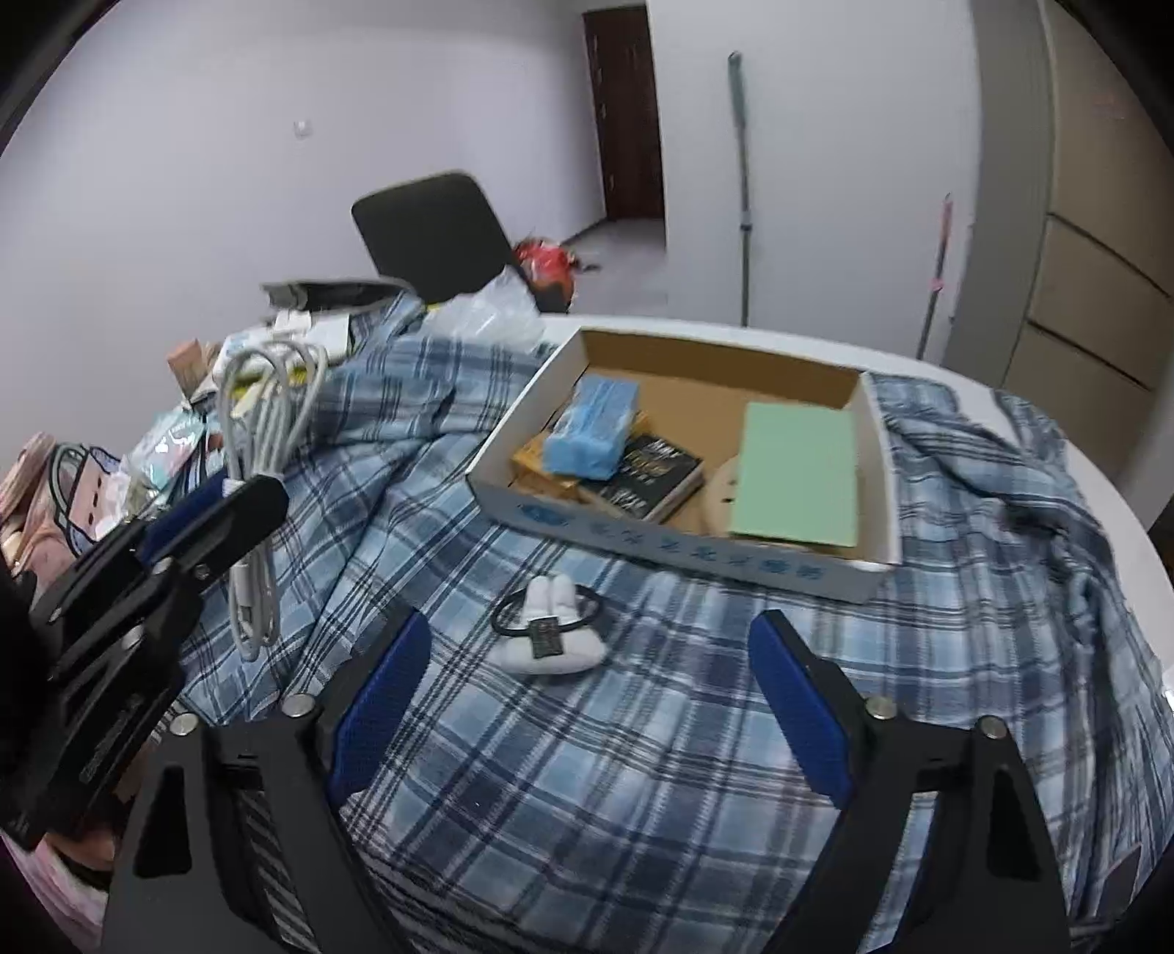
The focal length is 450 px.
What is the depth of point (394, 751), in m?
0.181
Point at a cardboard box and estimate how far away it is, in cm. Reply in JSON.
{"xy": [698, 389], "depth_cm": 35.1}
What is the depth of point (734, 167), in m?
0.984
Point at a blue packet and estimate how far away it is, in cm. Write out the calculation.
Location: (585, 445)
Endpoints: (560, 417), (627, 438)
Span in pixels = sqrt((627 - 560)^2 + (438 - 417)^2) = 70 px
True span: about 4.2 cm
Distance from the camera = focal length * true span / span in pixels = 450 * 4.2 / 70 = 27.0 cm
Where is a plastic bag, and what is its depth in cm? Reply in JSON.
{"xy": [503, 316], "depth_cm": 41.7}
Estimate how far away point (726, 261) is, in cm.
120.2
